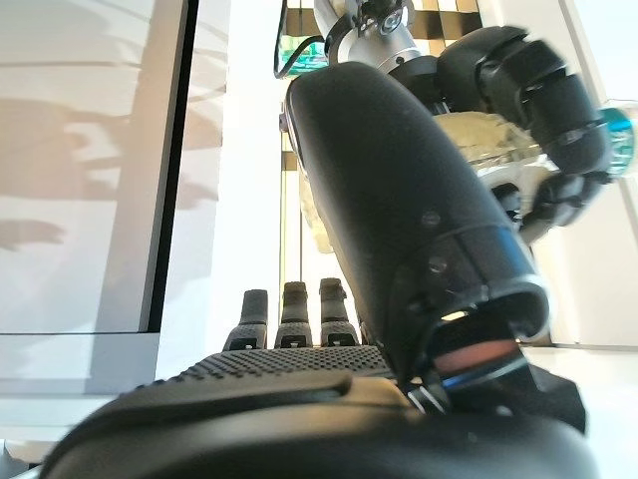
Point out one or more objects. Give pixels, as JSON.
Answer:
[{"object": "bottle", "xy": [481, 140]}]

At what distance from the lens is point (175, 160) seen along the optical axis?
313 millimetres
